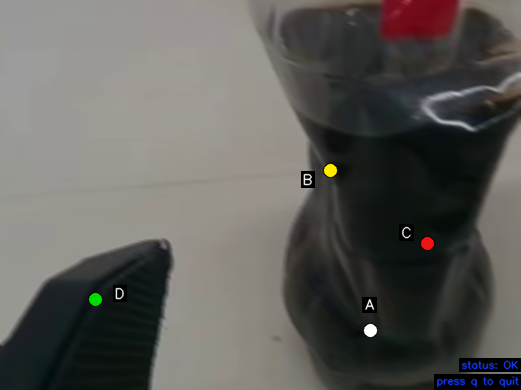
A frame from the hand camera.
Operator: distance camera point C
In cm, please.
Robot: About 11.0 cm.
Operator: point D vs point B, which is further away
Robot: Point B.
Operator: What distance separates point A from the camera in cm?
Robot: About 13.7 cm.
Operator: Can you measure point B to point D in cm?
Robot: About 4.9 cm.
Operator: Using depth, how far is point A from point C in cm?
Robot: About 3.5 cm.
